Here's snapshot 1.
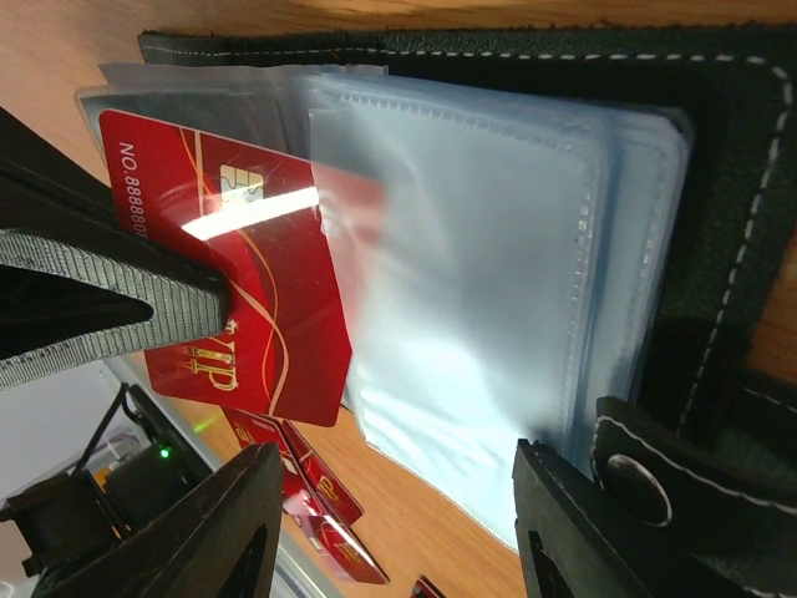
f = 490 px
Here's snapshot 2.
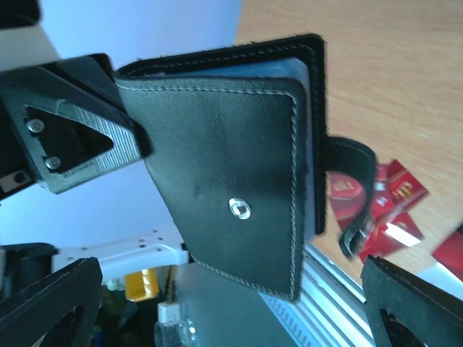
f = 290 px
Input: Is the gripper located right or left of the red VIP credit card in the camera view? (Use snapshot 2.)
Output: Left.
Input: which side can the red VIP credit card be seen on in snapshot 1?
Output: Left.
